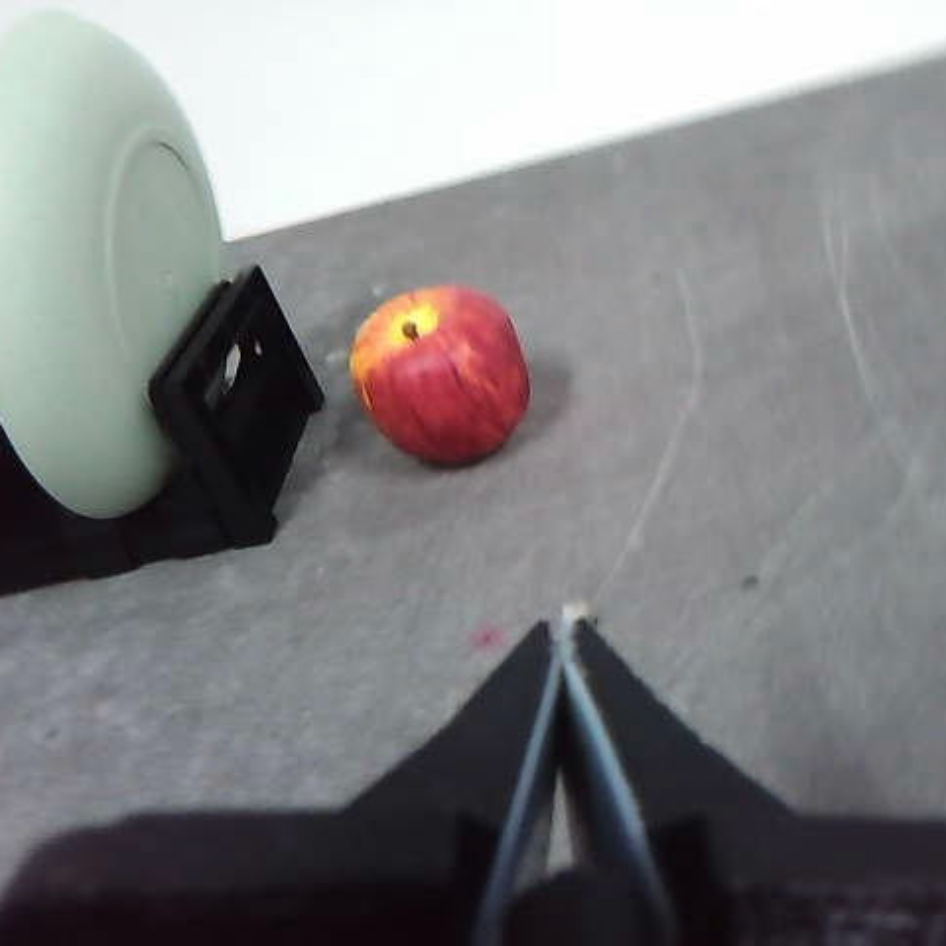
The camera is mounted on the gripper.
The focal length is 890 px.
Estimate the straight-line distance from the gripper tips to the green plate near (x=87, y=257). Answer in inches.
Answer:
About 10.0 inches.
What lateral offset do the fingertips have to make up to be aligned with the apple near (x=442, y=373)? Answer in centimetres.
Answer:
Left 4.7 centimetres.
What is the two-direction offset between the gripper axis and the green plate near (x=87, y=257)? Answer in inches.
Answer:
Left 6.3 inches; up 1.2 inches.
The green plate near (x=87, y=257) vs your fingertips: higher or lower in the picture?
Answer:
Higher.
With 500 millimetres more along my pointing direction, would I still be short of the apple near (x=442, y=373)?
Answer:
No.
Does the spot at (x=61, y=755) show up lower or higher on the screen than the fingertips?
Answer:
Lower.
